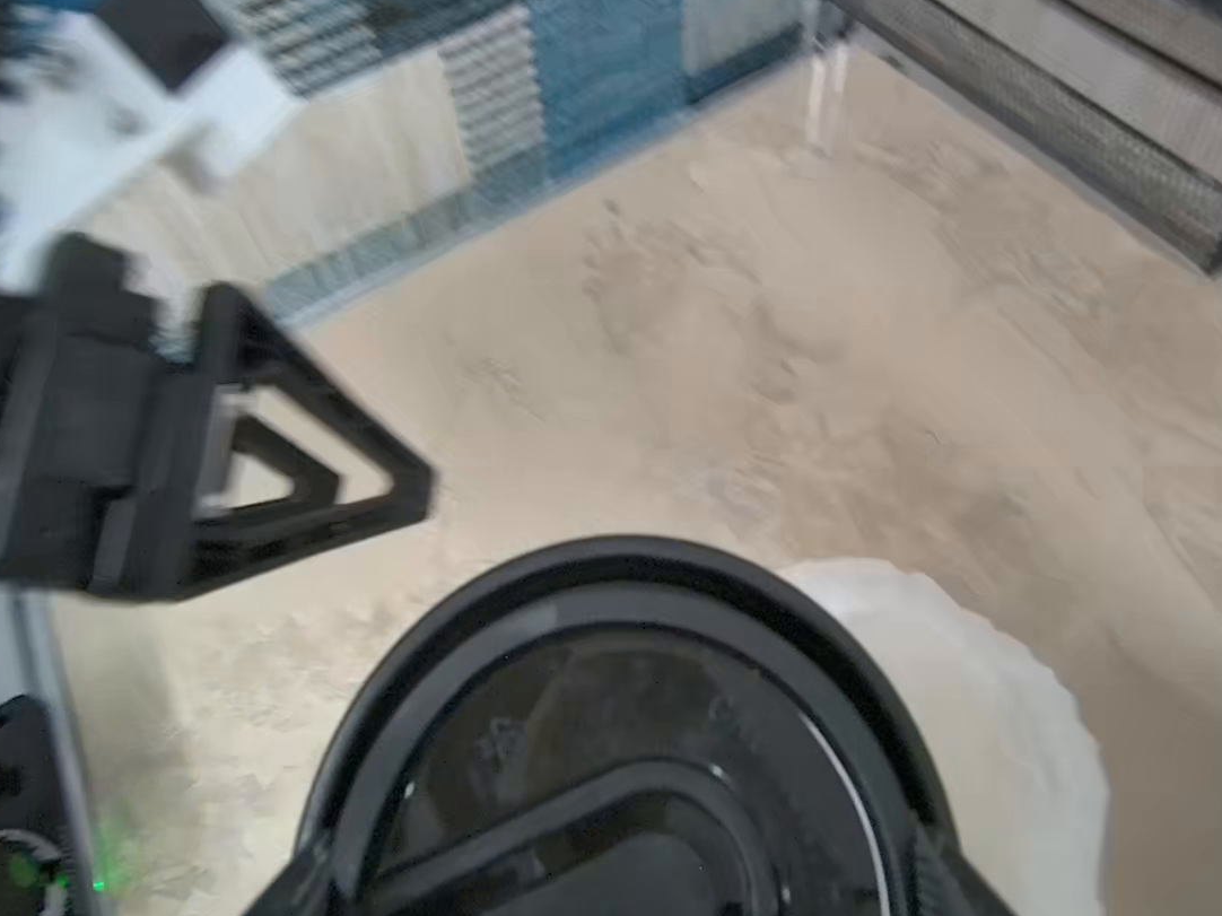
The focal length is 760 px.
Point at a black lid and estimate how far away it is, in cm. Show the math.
Position in the image: (625, 793)
Endpoints: (306, 835), (913, 835)
Size in the image = 913 - 306 = 607 px
Real size: about 7.1 cm
Distance from the camera = focal length * real size / size in the image = 760 * 7.1 / 607 = 8.9 cm
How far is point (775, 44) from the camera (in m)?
0.699
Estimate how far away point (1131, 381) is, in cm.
46.2
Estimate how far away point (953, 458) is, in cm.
44.5
